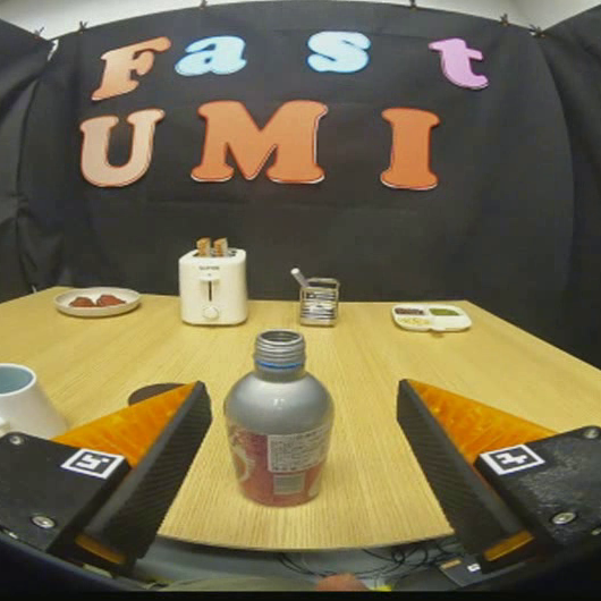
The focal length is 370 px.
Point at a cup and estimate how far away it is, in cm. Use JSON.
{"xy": [8, 400], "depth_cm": 20.2}
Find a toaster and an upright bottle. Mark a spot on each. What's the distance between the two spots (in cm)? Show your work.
Toaster: pixel (213, 286), depth ≈ 70.9 cm
Upright bottle: pixel (278, 420), depth ≈ 19.9 cm
Gap in the image plane ≈ 15.3 cm
Depth gap = 70.9 - 19.9 = 51.0 cm
Distance = sqrt(gap in the image plane^2 + depth gap^2) = sqrt(15.3^2 + 51.0^2) = 53.2 cm
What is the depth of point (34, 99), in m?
0.95
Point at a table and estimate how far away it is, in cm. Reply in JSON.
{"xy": [373, 370], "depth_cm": 52.1}
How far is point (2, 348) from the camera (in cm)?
47.3
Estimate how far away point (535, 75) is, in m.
0.85
